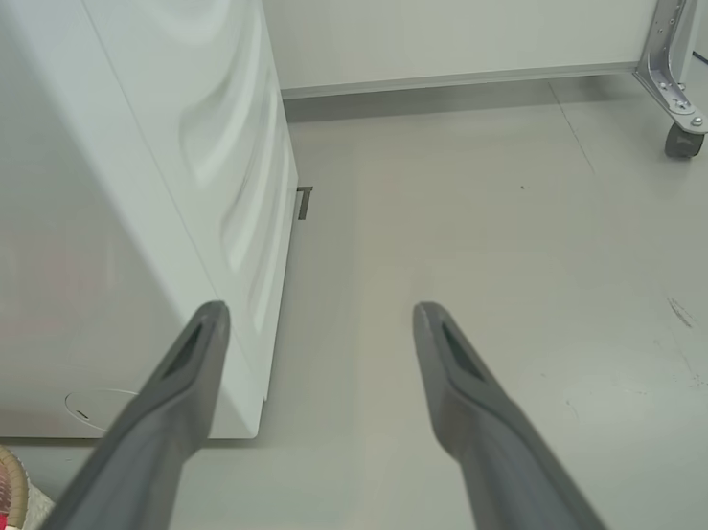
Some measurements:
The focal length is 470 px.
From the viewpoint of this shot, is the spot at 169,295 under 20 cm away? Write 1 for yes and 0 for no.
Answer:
0
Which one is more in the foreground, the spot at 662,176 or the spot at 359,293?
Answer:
the spot at 359,293
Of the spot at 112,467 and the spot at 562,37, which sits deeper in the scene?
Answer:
the spot at 562,37
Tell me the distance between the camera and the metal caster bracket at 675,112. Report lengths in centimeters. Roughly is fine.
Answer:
76 cm
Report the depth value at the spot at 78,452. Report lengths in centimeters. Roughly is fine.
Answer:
47 cm
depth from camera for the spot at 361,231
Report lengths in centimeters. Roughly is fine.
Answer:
72 cm
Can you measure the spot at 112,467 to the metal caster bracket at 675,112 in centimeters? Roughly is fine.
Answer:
90 cm
